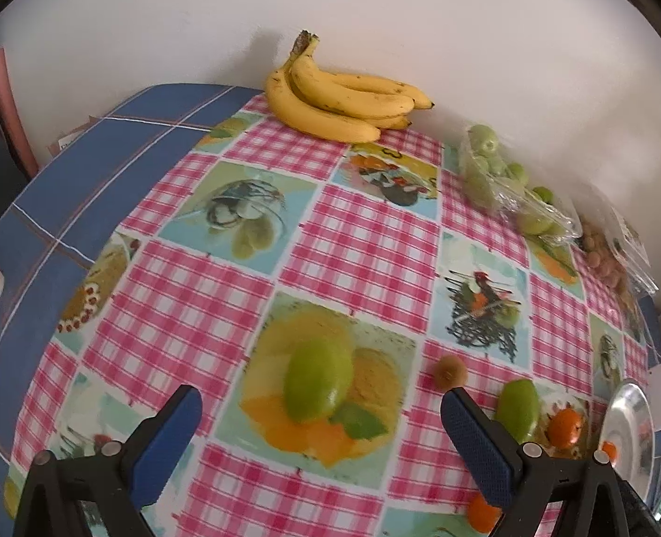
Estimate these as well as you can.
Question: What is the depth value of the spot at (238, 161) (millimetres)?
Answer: Approx. 283 mm

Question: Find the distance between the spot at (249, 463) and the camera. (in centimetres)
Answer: Approx. 14.0 cm

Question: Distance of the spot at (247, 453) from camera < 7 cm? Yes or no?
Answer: No

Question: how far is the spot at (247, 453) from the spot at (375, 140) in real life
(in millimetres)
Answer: Approx. 366 mm

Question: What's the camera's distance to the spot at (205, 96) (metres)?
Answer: Approx. 0.378 m

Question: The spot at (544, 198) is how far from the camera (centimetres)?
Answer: Approx. 31.8 cm

